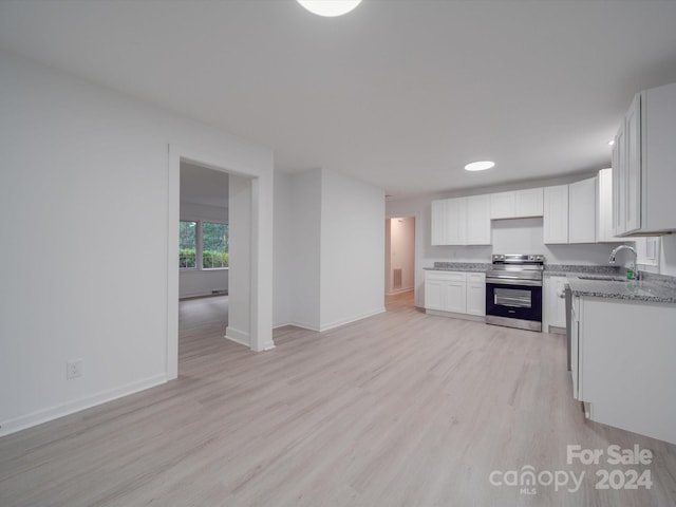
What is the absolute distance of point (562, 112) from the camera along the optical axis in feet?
8.30

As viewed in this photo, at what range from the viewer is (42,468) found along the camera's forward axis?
153 cm

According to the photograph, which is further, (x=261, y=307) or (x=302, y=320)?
(x=302, y=320)

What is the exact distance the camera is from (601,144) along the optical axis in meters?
3.25

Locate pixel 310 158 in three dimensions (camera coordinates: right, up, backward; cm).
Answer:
(-38, 129, -386)

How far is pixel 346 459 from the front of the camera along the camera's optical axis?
161 cm

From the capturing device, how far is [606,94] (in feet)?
7.35

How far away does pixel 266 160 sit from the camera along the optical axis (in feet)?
11.3

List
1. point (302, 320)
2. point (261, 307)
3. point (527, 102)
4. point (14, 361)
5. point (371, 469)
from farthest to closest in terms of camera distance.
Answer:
1. point (302, 320)
2. point (261, 307)
3. point (527, 102)
4. point (14, 361)
5. point (371, 469)

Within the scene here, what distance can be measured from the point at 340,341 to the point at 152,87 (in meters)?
3.26

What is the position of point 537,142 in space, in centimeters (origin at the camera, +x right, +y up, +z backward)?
(225, 126, -320)

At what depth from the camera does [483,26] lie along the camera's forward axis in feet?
5.22

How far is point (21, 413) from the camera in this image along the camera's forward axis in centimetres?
185

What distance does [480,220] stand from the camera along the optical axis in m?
5.11

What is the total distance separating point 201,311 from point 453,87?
18.8ft

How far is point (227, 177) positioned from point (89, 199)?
314 cm

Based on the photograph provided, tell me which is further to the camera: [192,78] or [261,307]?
[261,307]

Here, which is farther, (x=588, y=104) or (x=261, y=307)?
(x=261, y=307)

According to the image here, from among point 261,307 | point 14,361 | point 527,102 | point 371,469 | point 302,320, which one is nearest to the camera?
point 371,469

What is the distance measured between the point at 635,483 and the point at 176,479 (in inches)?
93.8

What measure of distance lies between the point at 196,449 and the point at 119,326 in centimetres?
123

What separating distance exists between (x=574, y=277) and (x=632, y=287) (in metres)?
1.86

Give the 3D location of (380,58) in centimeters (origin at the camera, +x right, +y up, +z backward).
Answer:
(28, 128, -186)
